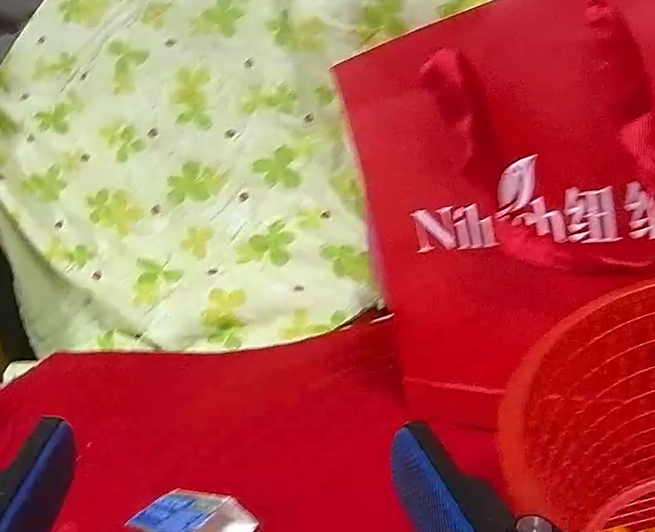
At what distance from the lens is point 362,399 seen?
53.9 cm

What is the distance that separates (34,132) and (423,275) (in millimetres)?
1063

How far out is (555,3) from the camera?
0.874 feet

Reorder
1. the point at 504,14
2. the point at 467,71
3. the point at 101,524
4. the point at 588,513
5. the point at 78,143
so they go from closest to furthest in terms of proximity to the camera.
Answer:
1. the point at 588,513
2. the point at 504,14
3. the point at 467,71
4. the point at 101,524
5. the point at 78,143

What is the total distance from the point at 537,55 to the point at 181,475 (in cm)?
50.0

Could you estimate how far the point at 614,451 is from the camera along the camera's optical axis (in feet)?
0.89

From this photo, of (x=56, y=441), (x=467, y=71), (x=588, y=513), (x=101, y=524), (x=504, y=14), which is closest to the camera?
(x=56, y=441)

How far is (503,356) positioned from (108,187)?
956 millimetres

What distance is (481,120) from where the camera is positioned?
334mm

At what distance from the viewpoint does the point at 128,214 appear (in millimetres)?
1061

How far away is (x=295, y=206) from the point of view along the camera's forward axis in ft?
3.44

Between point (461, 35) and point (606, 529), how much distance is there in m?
0.34

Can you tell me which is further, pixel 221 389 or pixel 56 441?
pixel 221 389

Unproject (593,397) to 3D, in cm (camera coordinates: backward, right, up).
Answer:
(-26.3, 15.8, -7.3)

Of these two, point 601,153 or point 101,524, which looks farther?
point 101,524

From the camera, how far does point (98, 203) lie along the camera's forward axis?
3.480 ft

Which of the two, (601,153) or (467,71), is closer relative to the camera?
(601,153)

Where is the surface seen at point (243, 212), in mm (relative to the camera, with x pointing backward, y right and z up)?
(-1061, -175, 112)

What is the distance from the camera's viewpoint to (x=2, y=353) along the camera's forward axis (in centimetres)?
102.5

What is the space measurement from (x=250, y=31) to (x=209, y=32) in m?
0.09

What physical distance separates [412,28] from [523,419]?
0.63 metres

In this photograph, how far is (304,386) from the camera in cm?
63.0

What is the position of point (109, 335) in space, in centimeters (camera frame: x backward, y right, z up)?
(-106.2, -48.5, -15.7)
